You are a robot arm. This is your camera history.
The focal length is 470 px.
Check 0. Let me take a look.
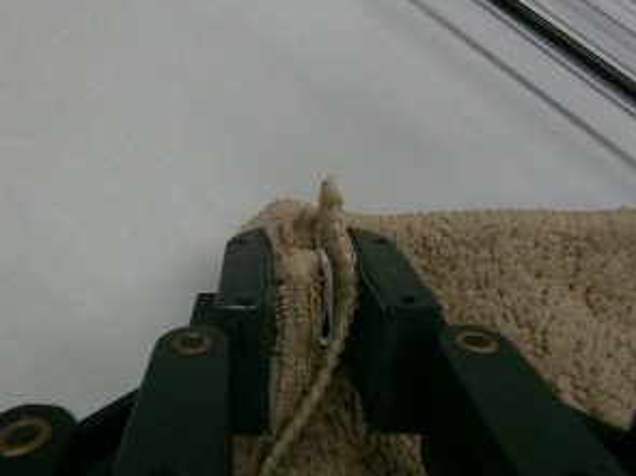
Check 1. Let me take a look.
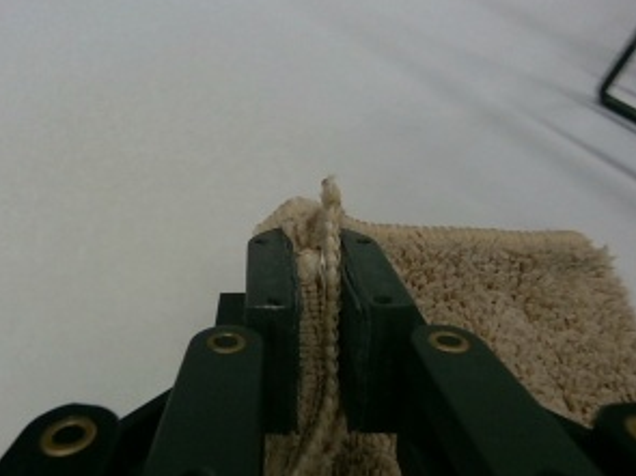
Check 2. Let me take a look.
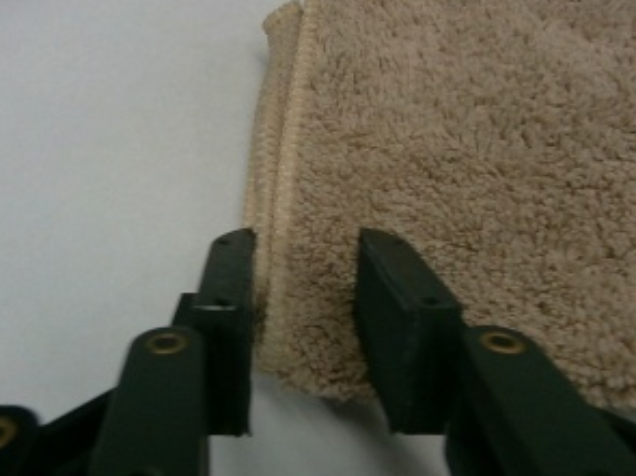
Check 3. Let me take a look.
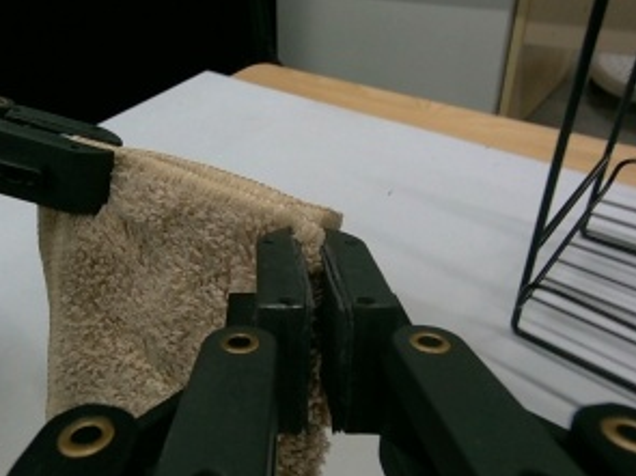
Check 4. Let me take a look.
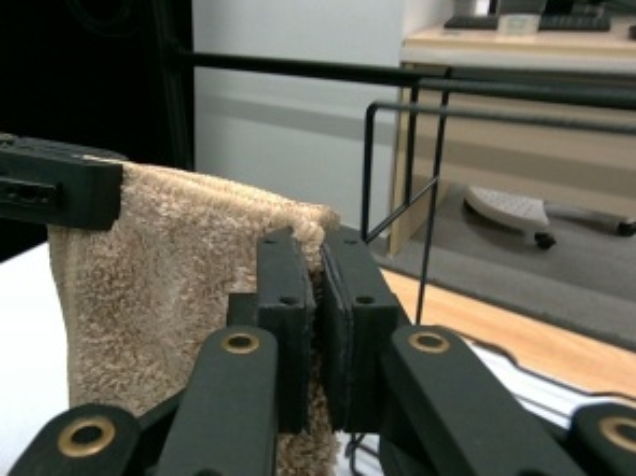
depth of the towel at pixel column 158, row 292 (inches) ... 5.5
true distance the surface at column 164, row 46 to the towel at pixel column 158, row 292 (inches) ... 60.5
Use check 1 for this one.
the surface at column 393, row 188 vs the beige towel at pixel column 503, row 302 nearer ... beige towel at pixel column 503, row 302
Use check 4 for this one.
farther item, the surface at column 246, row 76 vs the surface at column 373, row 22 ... surface at column 246, row 76
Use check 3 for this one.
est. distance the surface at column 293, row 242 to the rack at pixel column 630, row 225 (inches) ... 13.1
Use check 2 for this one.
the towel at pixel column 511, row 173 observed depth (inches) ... 4.8
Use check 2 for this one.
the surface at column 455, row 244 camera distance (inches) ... 4.3
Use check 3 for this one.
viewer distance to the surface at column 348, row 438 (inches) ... 9.5
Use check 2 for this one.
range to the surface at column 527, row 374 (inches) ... 2.5
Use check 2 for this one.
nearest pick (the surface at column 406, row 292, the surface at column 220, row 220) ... surface at column 406, row 292
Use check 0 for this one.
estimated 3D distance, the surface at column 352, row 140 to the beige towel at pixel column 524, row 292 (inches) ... 2.5
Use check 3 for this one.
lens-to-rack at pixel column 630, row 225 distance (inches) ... 13.7
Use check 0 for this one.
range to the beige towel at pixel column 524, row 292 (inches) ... 4.1
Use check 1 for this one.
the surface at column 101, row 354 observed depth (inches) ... 5.7
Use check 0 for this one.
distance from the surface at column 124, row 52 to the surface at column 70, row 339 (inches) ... 3.3
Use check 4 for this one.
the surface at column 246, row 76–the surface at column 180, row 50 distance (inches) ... 11.7
